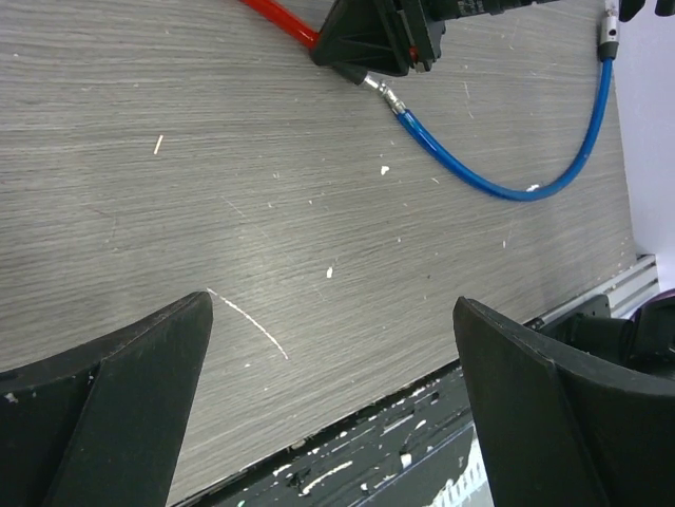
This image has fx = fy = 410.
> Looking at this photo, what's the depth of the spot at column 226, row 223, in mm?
281mm, roughly.
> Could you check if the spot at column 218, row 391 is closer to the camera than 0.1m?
No.
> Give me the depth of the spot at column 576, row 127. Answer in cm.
56.8cm.
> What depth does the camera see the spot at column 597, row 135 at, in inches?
Around 22.9in.
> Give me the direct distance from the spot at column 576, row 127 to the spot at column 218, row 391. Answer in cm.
Best guess: 57.1cm.
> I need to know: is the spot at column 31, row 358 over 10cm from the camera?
Yes.
